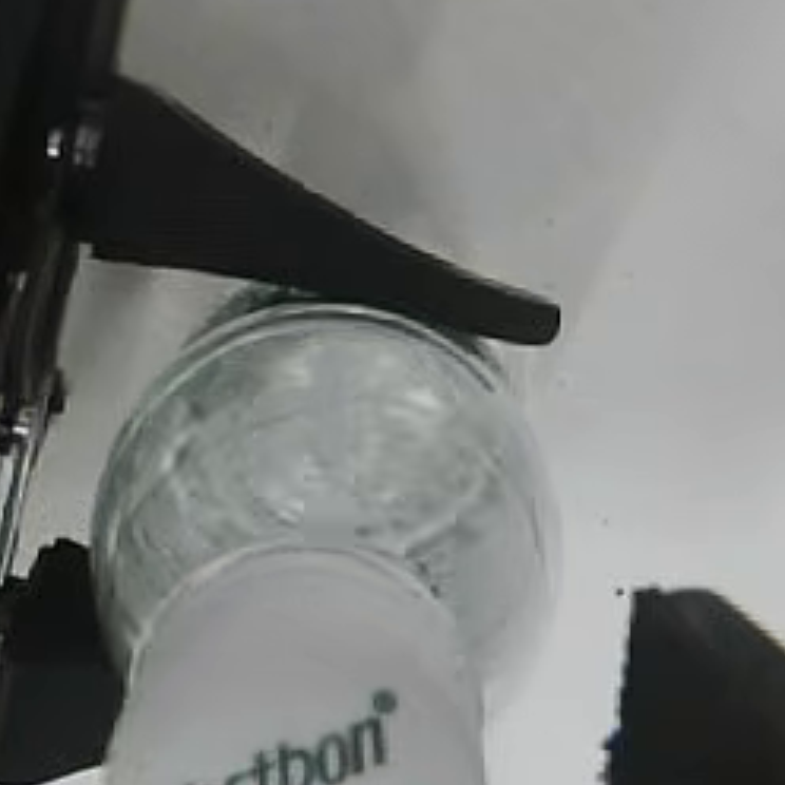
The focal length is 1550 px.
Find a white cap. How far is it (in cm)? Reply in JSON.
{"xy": [292, 764], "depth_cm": 13.2}
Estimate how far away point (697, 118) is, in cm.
30.5
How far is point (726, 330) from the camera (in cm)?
31.1
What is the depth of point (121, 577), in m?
0.209
